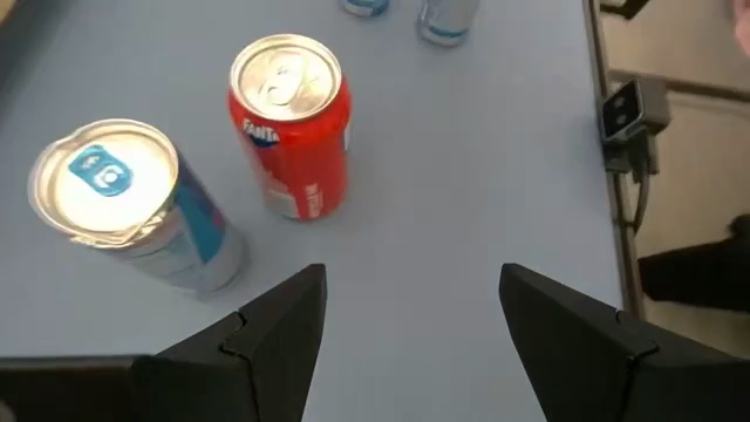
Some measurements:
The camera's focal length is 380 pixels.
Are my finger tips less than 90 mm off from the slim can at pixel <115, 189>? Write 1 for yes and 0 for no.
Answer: 0
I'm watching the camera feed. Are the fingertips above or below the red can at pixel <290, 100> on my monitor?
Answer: In the camera image, the fingertips are below the red can at pixel <290, 100>.
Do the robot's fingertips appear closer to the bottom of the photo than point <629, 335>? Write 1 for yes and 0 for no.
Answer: 0.
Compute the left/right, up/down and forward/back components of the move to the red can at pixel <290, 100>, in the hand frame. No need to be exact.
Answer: 50 mm to the left, 46 mm up and 81 mm forward from the fingertips.
